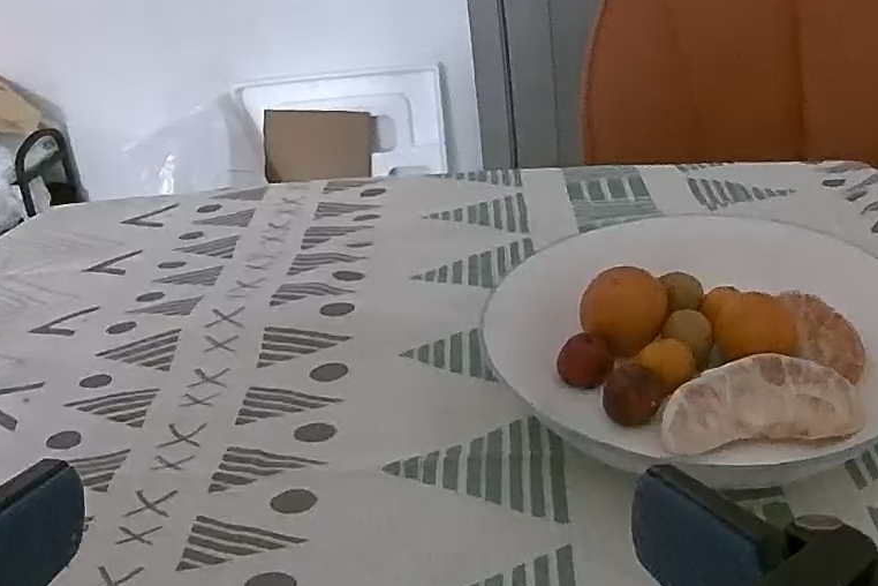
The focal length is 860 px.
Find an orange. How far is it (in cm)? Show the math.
Location: (626, 305)
Opposite edges: (600, 339), (652, 275)
Span in the image = √((652 - 600)² + (339 - 275)²) = 82 px
Physical span ≈ 3.8 cm
Distance = focal length · physical span / span in the image = 860 · 3.8 / 82 = 39.9 cm
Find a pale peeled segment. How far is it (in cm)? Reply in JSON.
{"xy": [773, 398], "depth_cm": 31.5}
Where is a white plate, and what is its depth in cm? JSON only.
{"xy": [530, 315], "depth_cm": 39.1}
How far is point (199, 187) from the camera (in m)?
1.79
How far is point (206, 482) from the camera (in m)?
0.36
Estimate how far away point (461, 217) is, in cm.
56.0
